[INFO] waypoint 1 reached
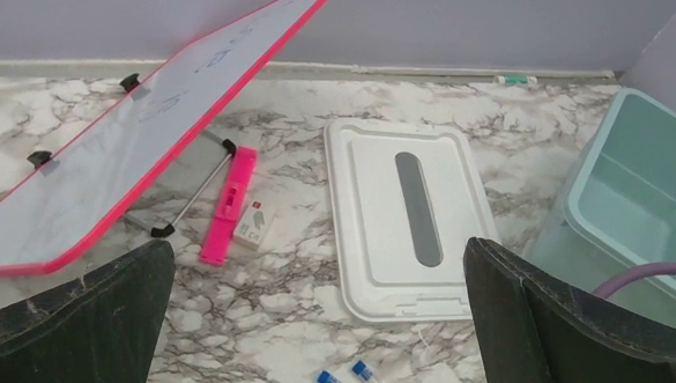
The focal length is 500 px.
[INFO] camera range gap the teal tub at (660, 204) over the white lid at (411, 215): 100 millimetres
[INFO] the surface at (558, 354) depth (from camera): 88 millimetres
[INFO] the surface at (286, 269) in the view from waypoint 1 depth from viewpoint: 557 millimetres
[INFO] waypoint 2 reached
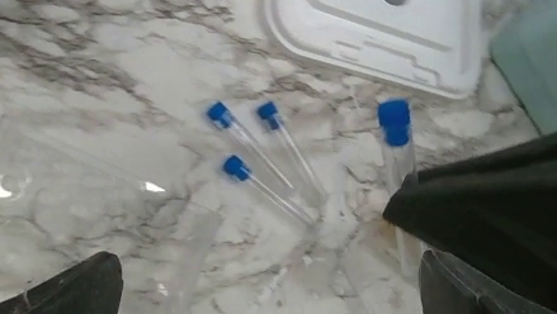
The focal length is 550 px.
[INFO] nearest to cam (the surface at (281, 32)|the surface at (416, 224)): The surface at (416, 224)
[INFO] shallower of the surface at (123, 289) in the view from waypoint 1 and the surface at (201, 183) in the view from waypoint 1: The surface at (123, 289) in the view from waypoint 1
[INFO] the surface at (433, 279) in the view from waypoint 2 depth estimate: 133 millimetres
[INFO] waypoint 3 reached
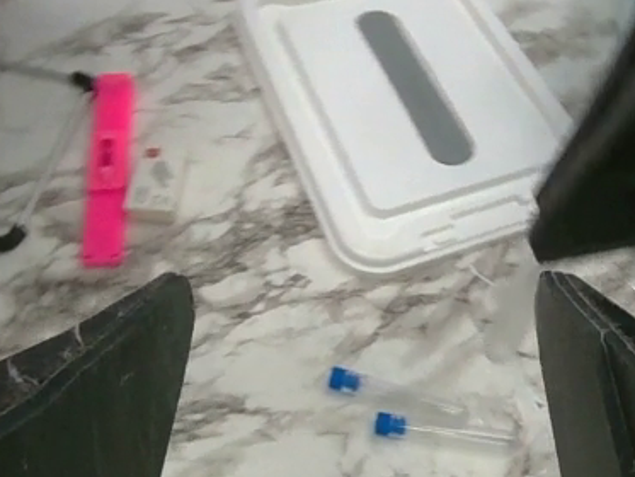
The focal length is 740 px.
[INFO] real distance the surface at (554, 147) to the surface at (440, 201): 103 millimetres
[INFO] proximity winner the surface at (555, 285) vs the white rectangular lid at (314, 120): The surface at (555, 285)
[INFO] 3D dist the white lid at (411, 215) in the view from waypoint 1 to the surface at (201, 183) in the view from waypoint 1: 257 millimetres
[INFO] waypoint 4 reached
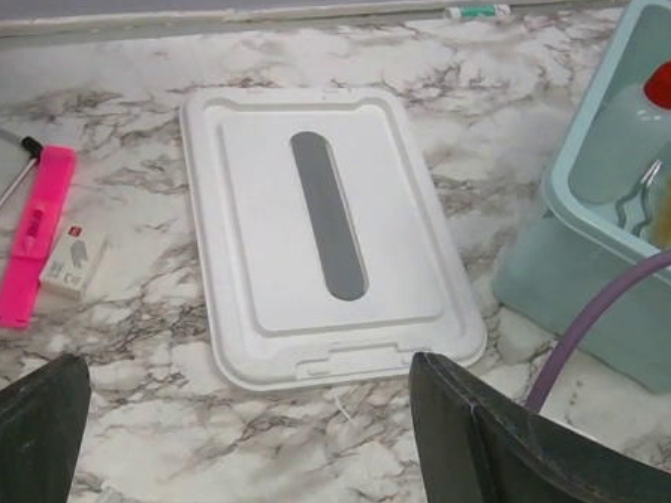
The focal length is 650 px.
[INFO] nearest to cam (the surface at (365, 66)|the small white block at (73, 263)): The small white block at (73, 263)
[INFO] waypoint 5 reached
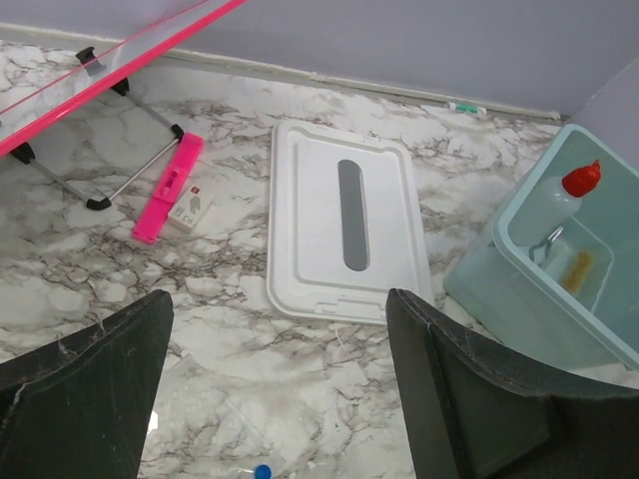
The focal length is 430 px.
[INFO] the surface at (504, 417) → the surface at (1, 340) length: 449 millimetres
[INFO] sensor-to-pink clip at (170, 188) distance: 497 millimetres
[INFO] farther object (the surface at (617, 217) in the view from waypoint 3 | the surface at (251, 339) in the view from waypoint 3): The surface at (251, 339) in the view from waypoint 3
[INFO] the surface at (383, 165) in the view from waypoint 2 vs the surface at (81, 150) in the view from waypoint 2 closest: The surface at (81, 150) in the view from waypoint 2
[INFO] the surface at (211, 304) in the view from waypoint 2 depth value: 358 millimetres
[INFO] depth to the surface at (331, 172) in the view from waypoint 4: 564 millimetres
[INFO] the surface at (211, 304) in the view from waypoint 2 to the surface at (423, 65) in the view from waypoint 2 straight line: 260 millimetres
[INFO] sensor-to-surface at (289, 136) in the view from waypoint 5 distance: 599 millimetres
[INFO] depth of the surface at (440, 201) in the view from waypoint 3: 504 millimetres
